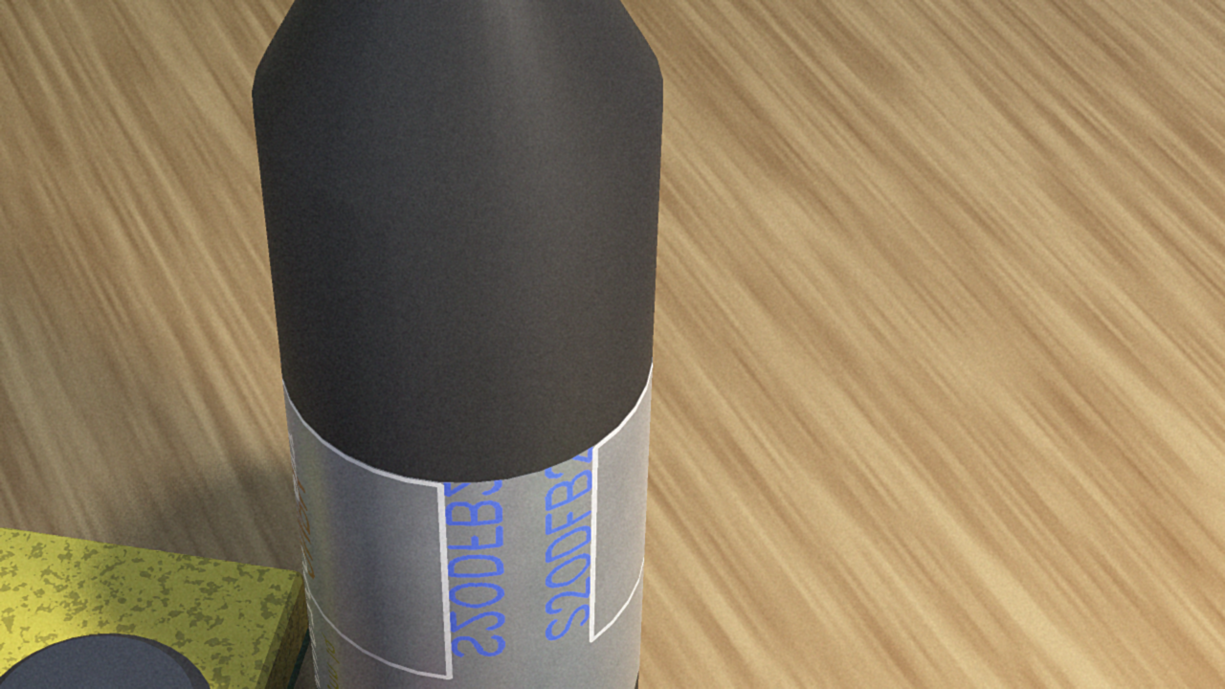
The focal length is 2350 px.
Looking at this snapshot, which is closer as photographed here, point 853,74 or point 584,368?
point 584,368

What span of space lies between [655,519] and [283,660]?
0.130 metres

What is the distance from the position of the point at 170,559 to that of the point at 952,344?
0.272 m

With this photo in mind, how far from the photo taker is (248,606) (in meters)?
0.658

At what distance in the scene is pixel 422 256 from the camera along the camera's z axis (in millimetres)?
478

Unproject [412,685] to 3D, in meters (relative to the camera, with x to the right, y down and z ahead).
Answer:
(-0.049, 0.084, 0.578)

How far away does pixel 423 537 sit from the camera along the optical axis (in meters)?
0.538

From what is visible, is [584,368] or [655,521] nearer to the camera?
[584,368]

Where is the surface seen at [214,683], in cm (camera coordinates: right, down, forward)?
(-10.8, 9.2, 63.8)

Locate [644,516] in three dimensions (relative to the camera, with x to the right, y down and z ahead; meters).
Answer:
(0.008, 0.043, 0.588)

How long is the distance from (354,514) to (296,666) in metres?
0.146

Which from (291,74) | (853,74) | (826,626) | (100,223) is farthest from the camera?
(853,74)

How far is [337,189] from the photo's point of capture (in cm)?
47.5

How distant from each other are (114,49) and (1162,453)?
419mm

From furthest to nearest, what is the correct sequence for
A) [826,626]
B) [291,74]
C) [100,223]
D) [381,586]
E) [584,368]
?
[100,223] > [826,626] > [381,586] > [584,368] > [291,74]

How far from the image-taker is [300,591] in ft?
2.185

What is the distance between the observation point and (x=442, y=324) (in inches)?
19.33

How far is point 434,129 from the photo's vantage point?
466mm

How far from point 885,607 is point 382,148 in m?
0.291

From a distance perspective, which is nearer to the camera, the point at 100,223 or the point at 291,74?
the point at 291,74

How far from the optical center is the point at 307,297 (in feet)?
1.653

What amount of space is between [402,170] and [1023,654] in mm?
302

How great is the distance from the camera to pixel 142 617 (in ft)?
2.147
